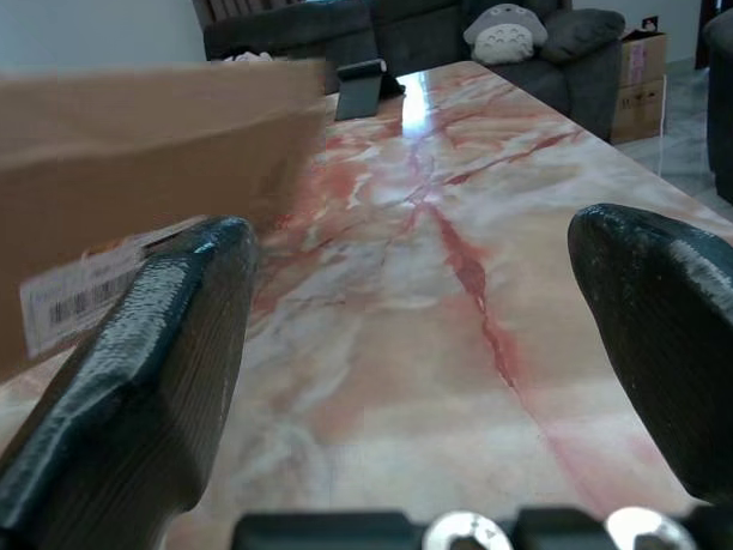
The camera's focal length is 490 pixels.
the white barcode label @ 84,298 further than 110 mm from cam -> Yes.
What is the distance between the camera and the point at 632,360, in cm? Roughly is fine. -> 8 cm, roughly.
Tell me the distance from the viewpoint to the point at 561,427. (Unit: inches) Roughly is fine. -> Maybe 7 in.
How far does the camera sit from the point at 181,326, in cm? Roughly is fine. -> Roughly 6 cm from the viewpoint.
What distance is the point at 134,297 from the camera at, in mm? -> The depth is 63 mm.
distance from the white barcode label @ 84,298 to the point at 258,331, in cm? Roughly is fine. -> Somewhere around 10 cm.
